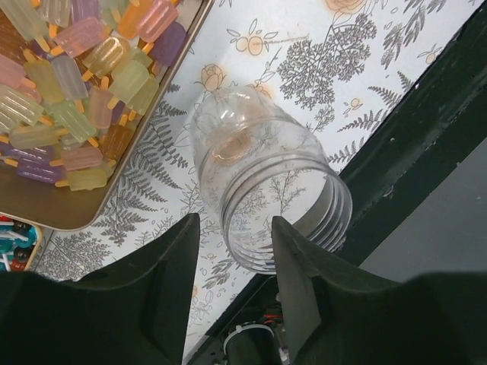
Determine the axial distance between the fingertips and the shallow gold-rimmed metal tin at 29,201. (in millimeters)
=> That'd be 36 millimeters.
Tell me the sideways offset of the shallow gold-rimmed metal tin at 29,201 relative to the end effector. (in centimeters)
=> Roughly 13.8 centimeters to the left for the shallow gold-rimmed metal tin at 29,201.
